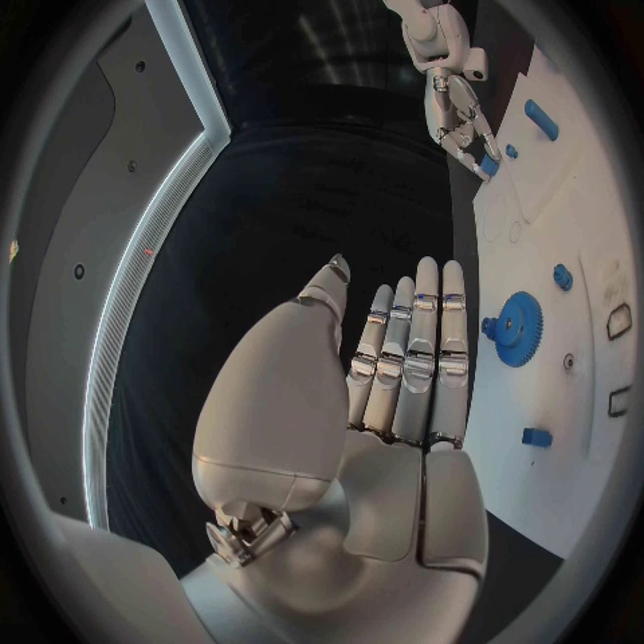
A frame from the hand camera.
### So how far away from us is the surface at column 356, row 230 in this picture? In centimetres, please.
66.7 centimetres, roughly.

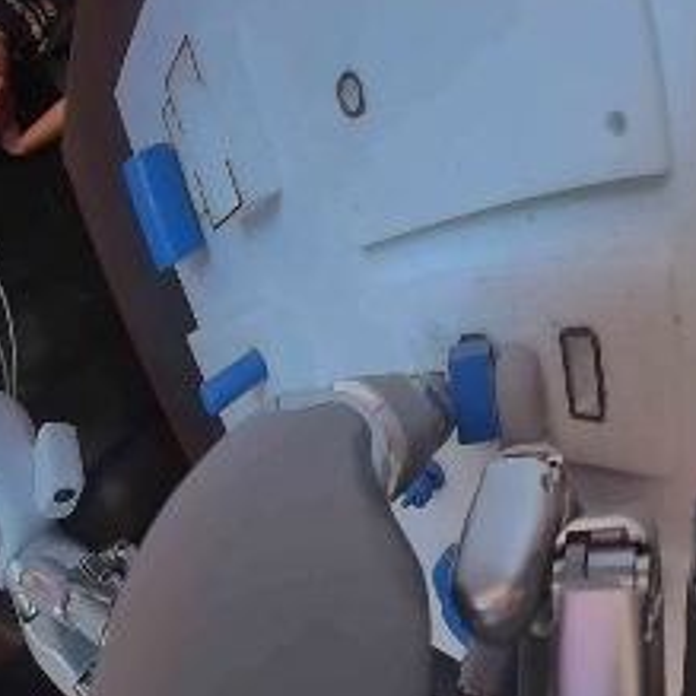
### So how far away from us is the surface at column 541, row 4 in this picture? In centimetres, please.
8.5 centimetres, roughly.

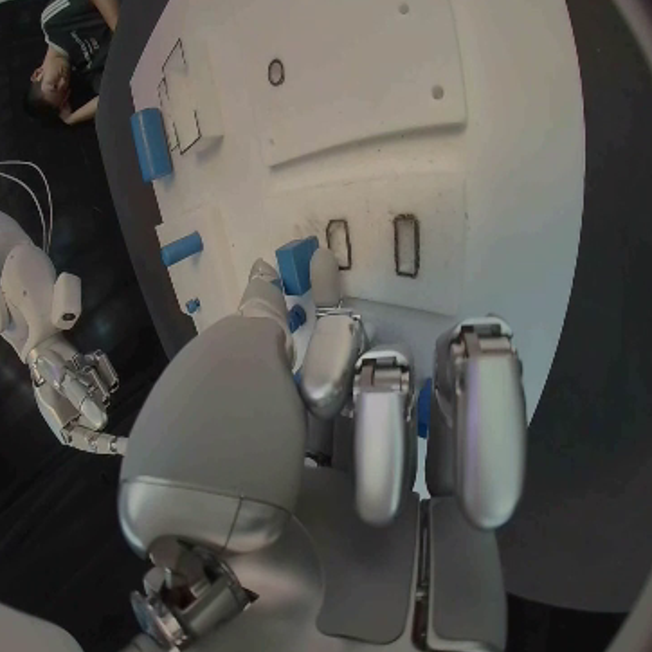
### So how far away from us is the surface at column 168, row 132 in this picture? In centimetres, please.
16.8 centimetres, roughly.

